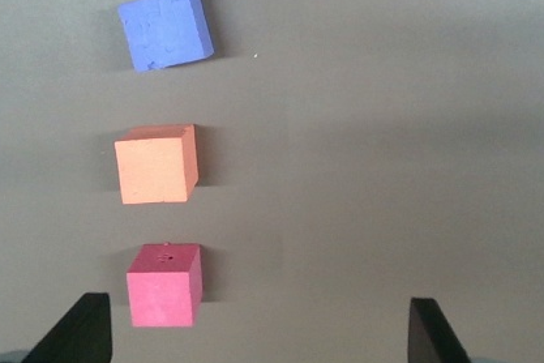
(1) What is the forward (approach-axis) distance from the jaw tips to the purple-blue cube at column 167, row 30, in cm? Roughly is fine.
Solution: Approx. 28 cm.
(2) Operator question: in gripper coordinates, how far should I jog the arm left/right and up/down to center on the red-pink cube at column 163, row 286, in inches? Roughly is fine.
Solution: Shift 4 in left and 4 in down.
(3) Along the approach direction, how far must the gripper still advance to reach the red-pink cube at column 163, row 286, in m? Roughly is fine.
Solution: 0.31 m more.
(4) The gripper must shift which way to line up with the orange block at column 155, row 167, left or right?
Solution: My answer: left.
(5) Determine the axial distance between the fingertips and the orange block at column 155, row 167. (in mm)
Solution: 287 mm along the approach axis.
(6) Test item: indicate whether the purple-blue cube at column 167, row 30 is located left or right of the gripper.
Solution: Confirmed: left.
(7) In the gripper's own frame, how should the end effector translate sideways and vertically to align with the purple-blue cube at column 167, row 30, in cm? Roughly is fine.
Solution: Move 10 cm left and 13 cm up.
